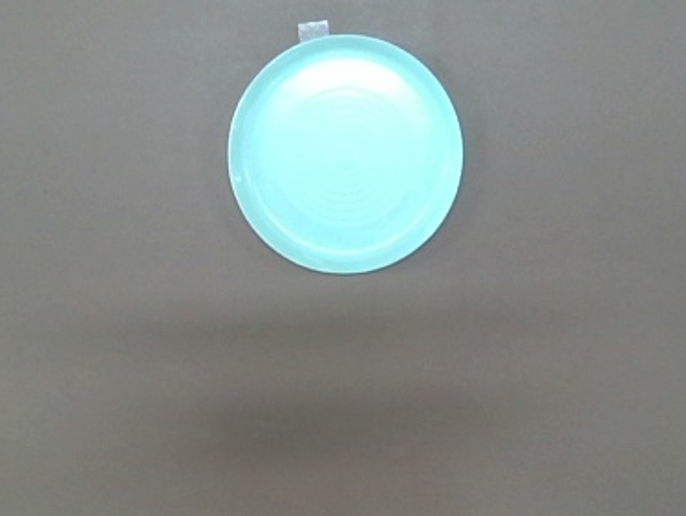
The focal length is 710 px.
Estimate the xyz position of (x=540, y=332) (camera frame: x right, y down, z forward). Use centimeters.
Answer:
(16.7, 6.3, 60.3)

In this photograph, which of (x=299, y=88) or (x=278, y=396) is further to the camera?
(x=278, y=396)

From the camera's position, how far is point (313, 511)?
24.67 inches

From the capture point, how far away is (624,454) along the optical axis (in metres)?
0.620

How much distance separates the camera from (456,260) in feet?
1.948

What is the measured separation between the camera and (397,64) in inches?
22.37

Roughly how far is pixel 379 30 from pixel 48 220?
0.310 m

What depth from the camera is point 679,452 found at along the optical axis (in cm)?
62.0

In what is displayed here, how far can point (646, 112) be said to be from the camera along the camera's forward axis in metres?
0.576

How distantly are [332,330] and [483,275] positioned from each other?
0.135 m

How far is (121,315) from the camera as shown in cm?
59.8

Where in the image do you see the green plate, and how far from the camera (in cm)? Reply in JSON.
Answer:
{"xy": [346, 156], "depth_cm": 58.0}

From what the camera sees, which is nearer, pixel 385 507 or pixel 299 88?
pixel 299 88

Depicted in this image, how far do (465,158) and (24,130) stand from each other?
0.357m

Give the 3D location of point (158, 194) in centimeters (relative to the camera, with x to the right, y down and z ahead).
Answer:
(-15.2, -5.1, 58.3)

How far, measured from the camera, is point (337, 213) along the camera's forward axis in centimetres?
58.6

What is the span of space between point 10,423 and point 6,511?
3.44 inches

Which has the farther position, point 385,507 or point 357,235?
point 385,507
